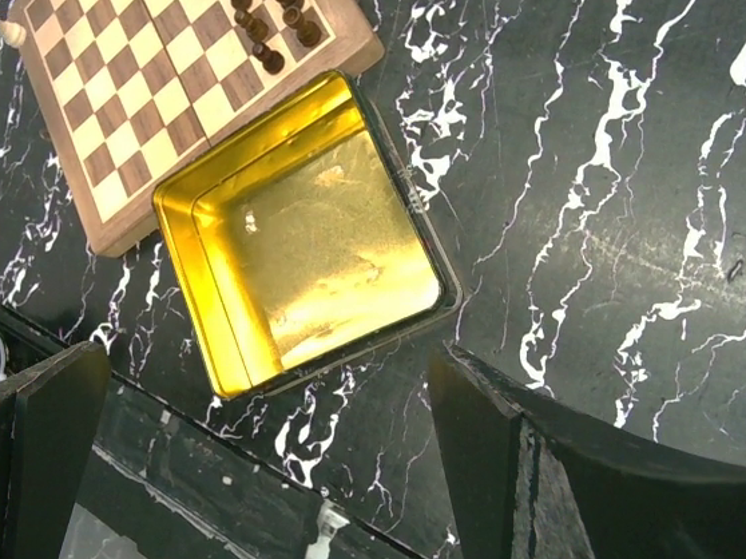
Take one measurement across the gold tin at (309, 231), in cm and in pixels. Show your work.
Real size ≈ 17.2 cm
Endpoints: (184, 297), (405, 182)
Size in pixels = √((405 − 184)² + (297 − 182)²) = 249 px
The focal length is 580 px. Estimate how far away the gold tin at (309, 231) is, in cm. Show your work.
Depth = focal length × real size ÷ size in pixels = 580 × 17.2 ÷ 249 = 40.1 cm
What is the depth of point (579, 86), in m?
0.351
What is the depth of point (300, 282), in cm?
42.7
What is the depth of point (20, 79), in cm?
59.6
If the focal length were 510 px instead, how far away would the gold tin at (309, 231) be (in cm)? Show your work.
Depth = focal length × real size ÷ size in pixels = 510 × 17.2 ÷ 249 = 35.2 cm
